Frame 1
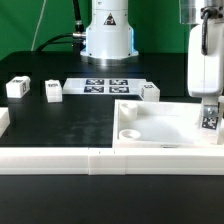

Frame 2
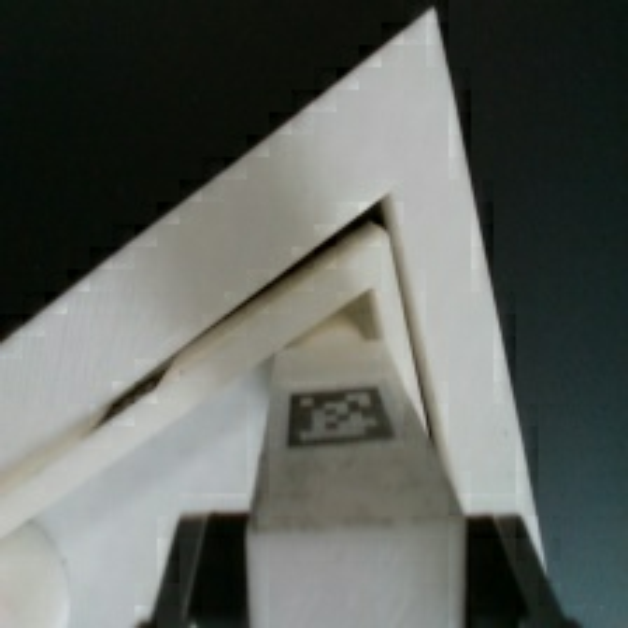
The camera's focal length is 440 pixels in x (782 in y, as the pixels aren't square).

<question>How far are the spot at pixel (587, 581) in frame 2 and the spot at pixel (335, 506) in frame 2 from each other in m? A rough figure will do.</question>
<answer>approx 0.14 m</answer>
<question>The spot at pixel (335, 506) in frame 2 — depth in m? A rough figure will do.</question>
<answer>I'd estimate 0.06 m.</answer>
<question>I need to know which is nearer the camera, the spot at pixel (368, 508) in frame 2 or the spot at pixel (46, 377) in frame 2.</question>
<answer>Looks like the spot at pixel (368, 508) in frame 2.</answer>
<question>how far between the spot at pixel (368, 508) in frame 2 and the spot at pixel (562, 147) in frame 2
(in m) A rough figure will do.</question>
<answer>Around 0.11 m, point to point.</answer>
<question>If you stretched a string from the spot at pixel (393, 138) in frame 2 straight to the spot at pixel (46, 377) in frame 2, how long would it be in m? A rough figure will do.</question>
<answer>Roughly 0.10 m.</answer>
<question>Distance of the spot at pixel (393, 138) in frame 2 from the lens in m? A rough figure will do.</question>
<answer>Roughly 0.11 m from the viewpoint.</answer>
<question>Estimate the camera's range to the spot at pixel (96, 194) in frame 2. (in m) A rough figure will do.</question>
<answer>Roughly 0.14 m from the viewpoint.</answer>
